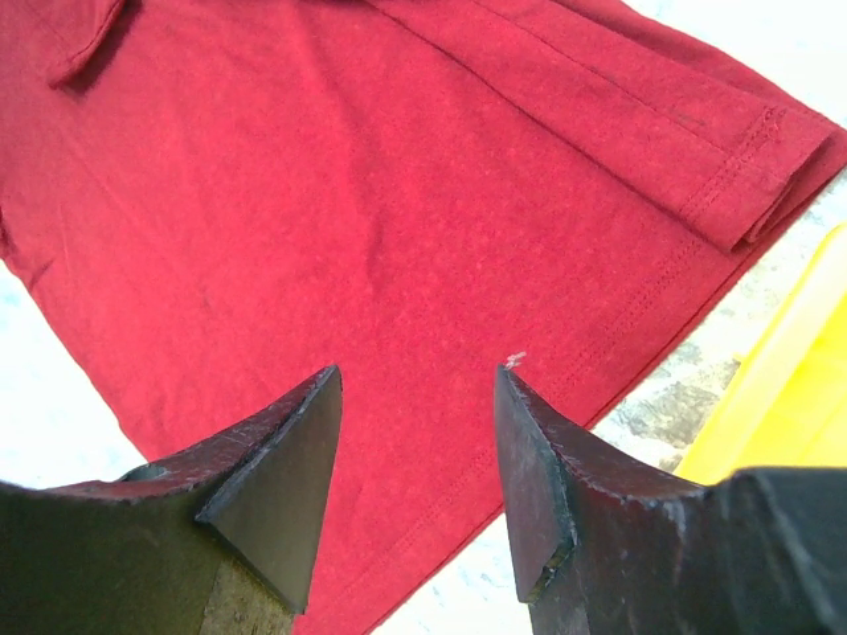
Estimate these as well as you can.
How much lateral travel brings the tool tip in line with the red cloth at (413, 192)?
-> left 0.007 m
Guess how far the red cloth at (413, 192) is from the lens.
[A] 0.277 m
[B] 1.101 m
[C] 0.552 m
-> [A]
